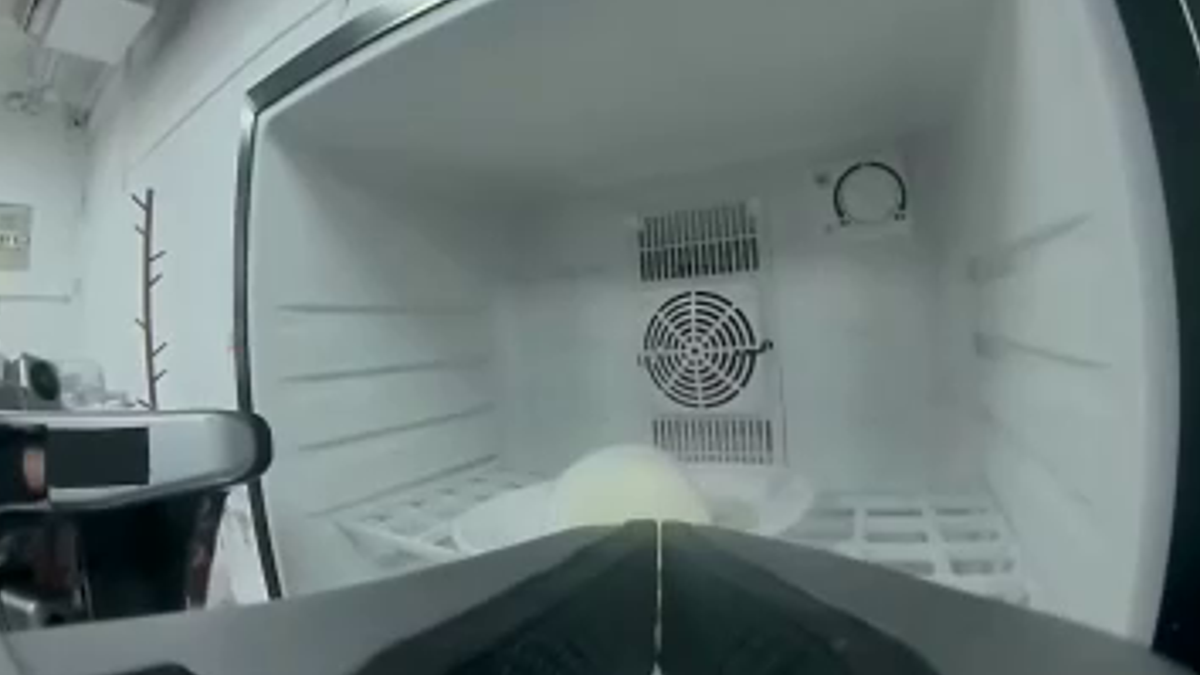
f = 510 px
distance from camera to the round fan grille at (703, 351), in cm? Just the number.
34.1
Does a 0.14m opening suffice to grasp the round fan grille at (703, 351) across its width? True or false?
True.
